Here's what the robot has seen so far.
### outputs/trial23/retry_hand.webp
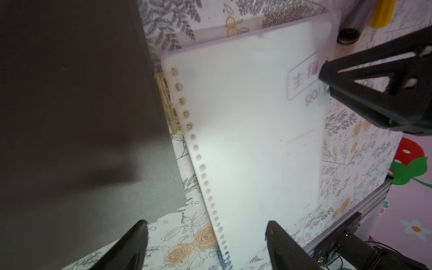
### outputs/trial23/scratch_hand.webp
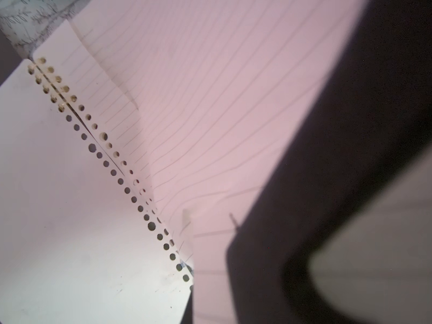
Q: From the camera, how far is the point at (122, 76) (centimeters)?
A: 14.9
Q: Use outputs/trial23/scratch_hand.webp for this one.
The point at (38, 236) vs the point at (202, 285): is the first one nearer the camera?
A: no
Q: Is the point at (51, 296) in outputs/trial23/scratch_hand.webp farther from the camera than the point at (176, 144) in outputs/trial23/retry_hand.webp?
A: yes
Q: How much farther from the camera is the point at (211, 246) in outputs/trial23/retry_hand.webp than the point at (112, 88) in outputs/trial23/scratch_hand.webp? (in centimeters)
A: 3.6
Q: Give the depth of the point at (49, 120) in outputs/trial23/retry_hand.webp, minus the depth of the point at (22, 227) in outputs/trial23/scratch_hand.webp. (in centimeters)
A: -7.7
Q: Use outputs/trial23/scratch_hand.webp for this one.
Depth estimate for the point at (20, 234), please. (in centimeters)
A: 16.7
